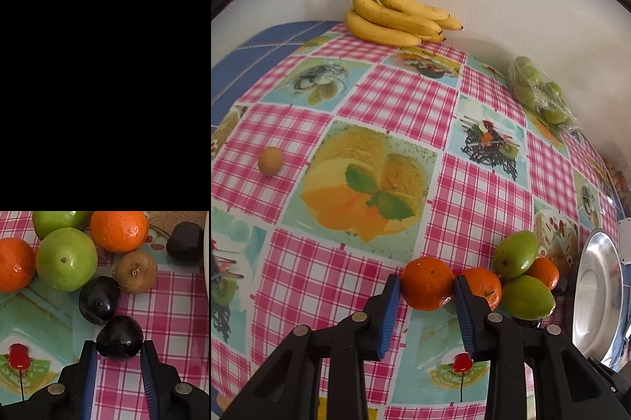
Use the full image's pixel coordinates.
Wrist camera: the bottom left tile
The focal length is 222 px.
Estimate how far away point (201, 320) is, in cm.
13.6
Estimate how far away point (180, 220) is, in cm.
15.5
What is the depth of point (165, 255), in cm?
15.1
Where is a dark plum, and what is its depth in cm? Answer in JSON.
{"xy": [120, 337], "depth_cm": 11.4}
